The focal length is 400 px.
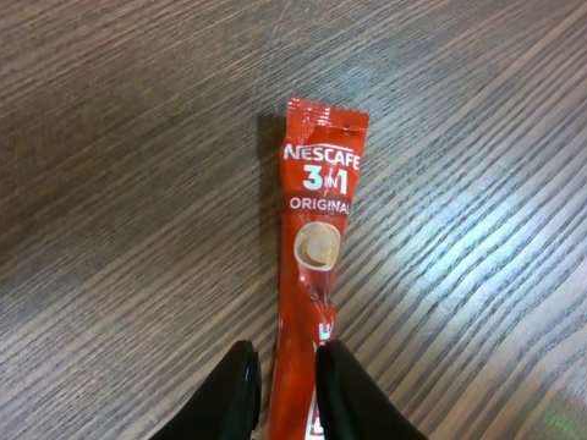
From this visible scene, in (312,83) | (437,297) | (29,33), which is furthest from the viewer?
(437,297)

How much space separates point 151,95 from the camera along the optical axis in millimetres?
128

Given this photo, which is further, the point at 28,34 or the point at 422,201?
the point at 422,201

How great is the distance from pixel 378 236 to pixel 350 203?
25 mm

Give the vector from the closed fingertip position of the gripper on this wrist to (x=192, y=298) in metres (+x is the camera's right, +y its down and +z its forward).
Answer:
(-0.033, -0.007, 0.039)

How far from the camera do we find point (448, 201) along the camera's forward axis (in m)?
0.172

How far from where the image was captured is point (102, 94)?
0.405 ft

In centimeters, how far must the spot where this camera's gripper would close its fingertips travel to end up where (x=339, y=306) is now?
6.3

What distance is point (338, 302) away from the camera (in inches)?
6.08

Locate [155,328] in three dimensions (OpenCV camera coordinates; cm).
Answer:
(-4.6, 3.6, 13.1)

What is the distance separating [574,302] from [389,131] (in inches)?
5.43

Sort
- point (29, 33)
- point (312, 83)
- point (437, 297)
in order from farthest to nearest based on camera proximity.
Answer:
point (437, 297), point (312, 83), point (29, 33)

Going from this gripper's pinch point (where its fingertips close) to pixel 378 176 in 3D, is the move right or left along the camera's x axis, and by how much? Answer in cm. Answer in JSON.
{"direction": "right", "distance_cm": 3.5}

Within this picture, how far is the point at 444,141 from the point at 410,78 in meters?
0.030

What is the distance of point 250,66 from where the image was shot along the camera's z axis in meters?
0.140

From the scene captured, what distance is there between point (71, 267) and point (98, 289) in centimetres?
1.0

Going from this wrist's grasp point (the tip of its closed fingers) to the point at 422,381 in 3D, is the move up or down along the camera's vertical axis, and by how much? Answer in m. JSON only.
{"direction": "down", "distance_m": 0.036}

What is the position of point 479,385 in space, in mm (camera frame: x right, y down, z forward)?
(86, 76, 181)

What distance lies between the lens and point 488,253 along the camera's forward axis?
0.181 m

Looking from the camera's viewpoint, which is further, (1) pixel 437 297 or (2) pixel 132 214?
(1) pixel 437 297

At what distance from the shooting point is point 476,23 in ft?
0.573

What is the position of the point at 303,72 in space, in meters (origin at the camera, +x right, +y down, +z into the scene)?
(0.004, -0.054, 0.147)

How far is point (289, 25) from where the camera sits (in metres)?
0.144

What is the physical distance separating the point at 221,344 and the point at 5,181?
0.276 ft

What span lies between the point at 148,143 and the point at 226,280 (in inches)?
2.08

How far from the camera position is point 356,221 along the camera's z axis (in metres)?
0.156

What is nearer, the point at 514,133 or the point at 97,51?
the point at 97,51
